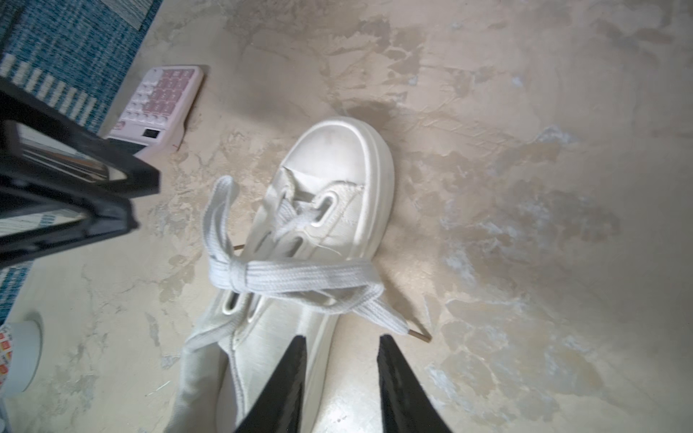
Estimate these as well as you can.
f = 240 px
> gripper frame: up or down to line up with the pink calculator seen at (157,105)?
up
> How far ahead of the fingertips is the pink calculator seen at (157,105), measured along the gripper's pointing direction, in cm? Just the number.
27.7
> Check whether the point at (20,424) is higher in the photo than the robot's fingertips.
no
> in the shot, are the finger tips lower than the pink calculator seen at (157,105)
yes
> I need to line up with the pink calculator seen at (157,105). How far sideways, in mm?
233 left
